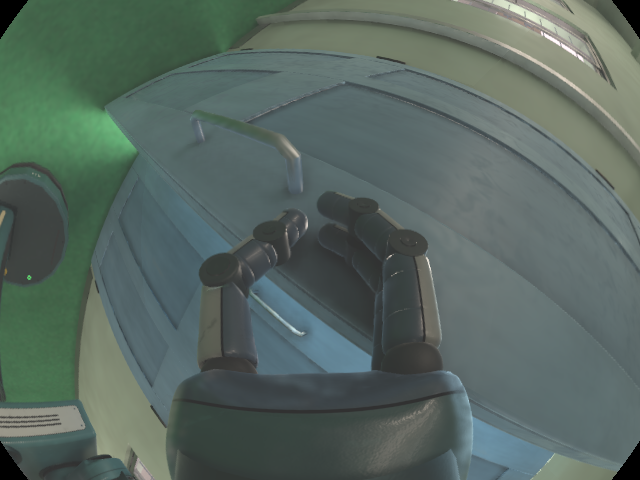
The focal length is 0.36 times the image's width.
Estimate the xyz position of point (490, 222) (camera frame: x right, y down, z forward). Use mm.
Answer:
(138, -14, 148)

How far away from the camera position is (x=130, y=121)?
0.30m

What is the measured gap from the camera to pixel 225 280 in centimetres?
7.5

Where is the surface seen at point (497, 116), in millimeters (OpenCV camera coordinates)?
(376, -261, 327)

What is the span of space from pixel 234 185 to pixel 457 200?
0.576 ft

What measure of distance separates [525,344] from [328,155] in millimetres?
206

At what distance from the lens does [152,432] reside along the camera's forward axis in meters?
0.49

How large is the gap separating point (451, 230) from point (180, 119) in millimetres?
354

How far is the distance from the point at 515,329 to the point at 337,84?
39.7 centimetres

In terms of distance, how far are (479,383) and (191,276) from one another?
65.0 cm

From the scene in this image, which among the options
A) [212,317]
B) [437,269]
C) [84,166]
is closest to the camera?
[212,317]

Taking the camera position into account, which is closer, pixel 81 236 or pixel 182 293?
pixel 182 293

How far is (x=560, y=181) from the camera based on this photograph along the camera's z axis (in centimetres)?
19.0

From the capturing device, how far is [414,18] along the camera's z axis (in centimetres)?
52.3

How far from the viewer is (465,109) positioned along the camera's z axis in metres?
0.31

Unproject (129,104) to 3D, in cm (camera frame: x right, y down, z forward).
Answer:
(-56.1, -39.9, 41.7)

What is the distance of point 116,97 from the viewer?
60.6 centimetres

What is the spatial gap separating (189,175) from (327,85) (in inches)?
10.64

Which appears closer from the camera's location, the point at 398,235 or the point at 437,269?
the point at 398,235

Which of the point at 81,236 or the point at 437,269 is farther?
the point at 81,236

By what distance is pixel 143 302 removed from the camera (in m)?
0.60

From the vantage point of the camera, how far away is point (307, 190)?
0.15 meters

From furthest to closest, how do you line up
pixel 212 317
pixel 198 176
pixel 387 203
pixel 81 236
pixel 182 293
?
pixel 81 236, pixel 182 293, pixel 198 176, pixel 387 203, pixel 212 317
